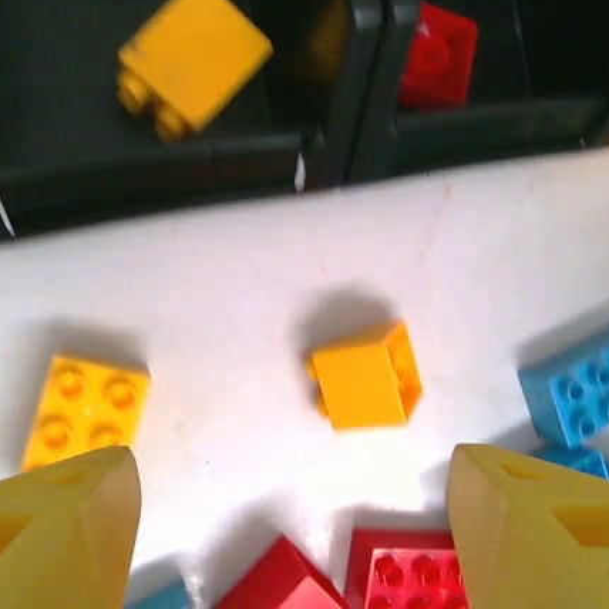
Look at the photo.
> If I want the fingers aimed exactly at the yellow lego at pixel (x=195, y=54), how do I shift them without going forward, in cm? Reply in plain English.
3.0 centimeters left and 5.6 centimeters up should do it.
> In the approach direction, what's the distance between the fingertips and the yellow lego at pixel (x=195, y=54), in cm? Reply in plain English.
The yellow lego at pixel (x=195, y=54) is 11.7 centimeters ahead.
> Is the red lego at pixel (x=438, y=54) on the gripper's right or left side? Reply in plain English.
Pretty sure it's right.
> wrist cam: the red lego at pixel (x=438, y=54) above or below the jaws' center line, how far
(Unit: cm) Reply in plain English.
Approximately 5.3 centimeters up.
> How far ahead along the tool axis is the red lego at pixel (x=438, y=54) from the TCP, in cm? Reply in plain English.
15.5 centimeters or so.
